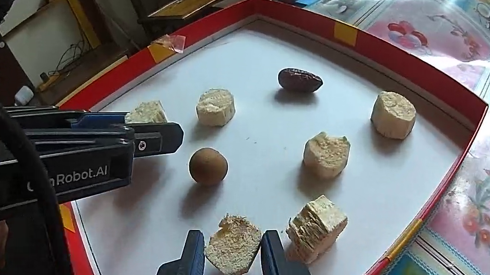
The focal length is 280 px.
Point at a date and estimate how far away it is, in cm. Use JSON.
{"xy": [300, 80], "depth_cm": 19.2}
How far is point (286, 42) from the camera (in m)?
0.251
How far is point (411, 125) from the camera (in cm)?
15.2
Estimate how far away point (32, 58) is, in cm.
149.4
